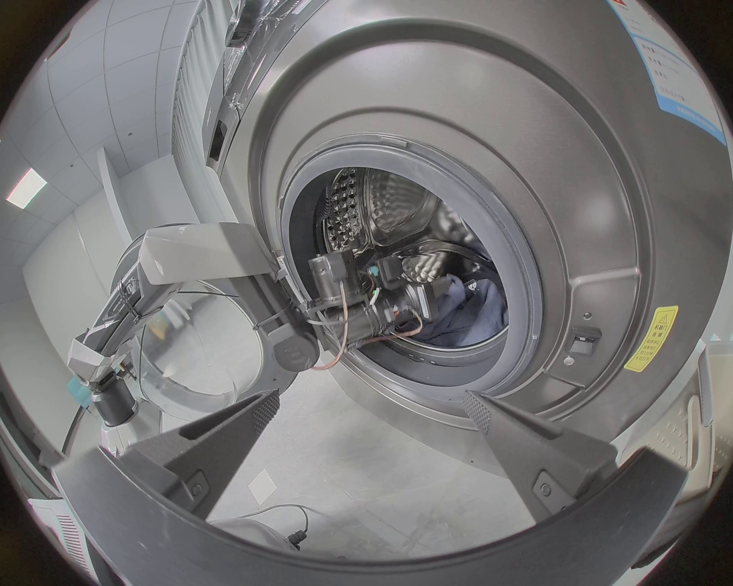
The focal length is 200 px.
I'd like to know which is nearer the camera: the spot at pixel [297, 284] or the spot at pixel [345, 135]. The spot at pixel [345, 135]
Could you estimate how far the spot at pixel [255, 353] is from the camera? 35.6 cm
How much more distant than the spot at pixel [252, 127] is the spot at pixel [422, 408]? 13.8 cm
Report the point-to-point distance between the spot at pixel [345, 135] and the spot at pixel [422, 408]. 37.0 cm
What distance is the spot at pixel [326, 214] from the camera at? 27.0 cm
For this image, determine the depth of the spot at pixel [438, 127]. 8.6 cm
